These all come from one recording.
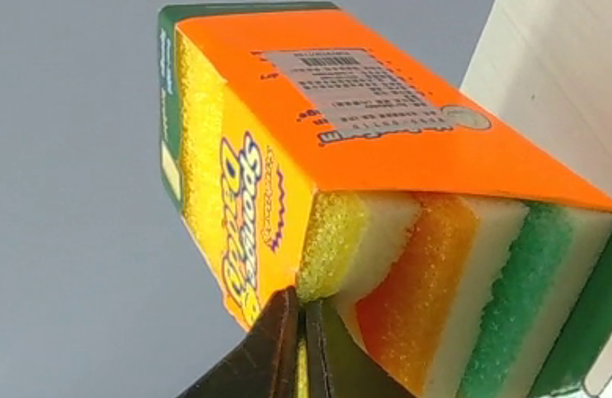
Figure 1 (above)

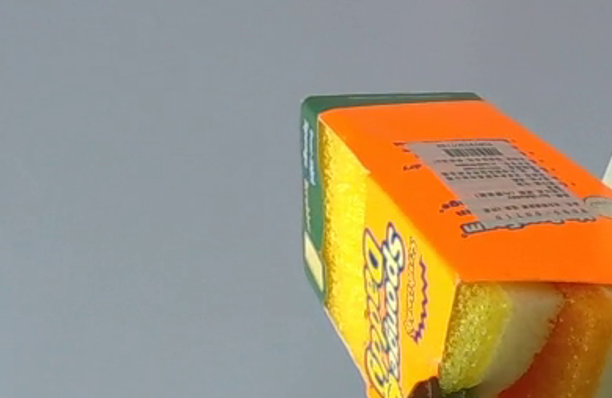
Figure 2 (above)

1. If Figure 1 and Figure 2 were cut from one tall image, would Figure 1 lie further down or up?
down
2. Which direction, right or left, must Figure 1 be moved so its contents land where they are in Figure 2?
right
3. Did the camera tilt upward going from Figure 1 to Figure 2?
yes
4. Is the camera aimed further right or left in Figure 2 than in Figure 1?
left
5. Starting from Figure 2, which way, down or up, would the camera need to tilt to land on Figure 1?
down
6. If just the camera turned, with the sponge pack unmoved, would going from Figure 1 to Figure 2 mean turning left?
yes
